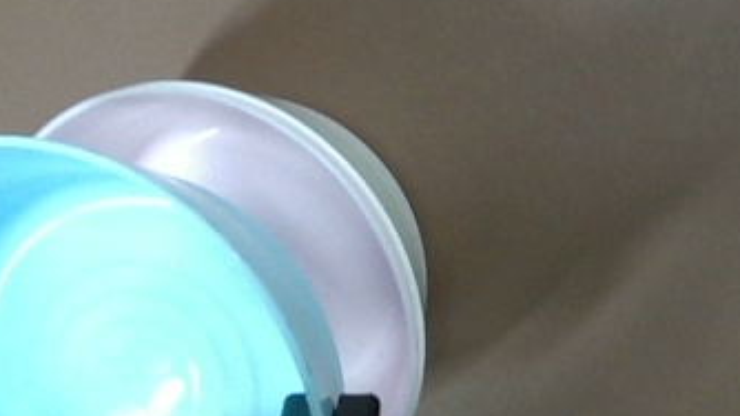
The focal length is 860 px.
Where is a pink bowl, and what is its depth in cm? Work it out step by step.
Pixel: (317, 226)
Endpoints: (144, 84), (424, 348)
Apparent size = √((424 − 144)² + (348 − 84)²) = 385 px
Physical size ≈ 10.3 cm
Depth = focal length × physical size ÷ apparent size = 860 × 10.3 ÷ 385 = 23.0 cm
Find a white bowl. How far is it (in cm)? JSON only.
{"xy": [379, 189], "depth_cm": 22.7}
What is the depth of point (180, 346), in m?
0.181
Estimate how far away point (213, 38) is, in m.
0.241
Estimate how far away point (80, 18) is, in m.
0.254
